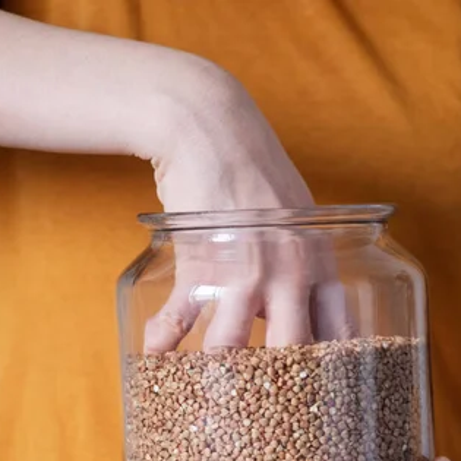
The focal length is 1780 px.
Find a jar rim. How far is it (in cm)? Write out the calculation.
Pixel: (270, 218)
Opposite edges: (141, 221), (392, 212)
Size in the image = √((392 − 141)² + (221 − 212)²) = 251 px
Physical size ≈ 12.1 cm
Distance = focal length × physical size ÷ size in the image = 1780 × 12.1 ÷ 251 = 85.8 cm
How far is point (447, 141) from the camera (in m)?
1.016
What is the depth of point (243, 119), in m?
0.869
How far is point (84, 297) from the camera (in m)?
1.018
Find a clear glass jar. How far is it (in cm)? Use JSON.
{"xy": [274, 381], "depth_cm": 84.5}
